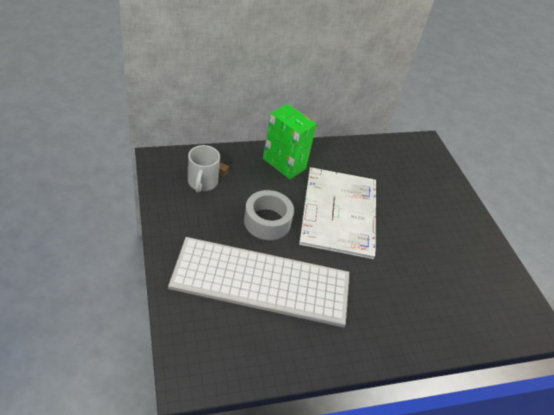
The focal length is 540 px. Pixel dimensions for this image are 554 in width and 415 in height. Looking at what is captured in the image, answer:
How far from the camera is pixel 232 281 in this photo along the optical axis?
110.2 cm

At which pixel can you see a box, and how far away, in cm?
[288,140], 127.4 cm

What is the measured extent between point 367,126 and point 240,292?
37.50 inches

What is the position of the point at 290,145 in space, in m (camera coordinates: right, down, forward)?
(0.031, -0.146, 1.279)

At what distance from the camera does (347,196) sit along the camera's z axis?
1317 mm

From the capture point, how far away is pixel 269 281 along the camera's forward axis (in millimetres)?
1111

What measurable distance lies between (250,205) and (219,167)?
0.165 meters

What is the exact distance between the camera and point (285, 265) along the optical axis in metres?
1.145

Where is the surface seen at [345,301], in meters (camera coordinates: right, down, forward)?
(0.138, 0.190, 1.109)

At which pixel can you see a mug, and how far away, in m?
(203,173), 1.235 m

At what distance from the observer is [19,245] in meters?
1.881

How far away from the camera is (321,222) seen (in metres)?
1.249

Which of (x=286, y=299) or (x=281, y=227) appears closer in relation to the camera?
(x=286, y=299)

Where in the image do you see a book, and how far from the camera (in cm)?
(340, 213), 127.5 cm

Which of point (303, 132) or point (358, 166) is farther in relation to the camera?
point (358, 166)

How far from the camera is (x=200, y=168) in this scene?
1224mm

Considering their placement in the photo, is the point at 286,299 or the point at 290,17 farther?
the point at 290,17

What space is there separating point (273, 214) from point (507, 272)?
0.538 meters

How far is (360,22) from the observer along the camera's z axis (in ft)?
4.990

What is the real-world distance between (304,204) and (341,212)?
8.9 cm
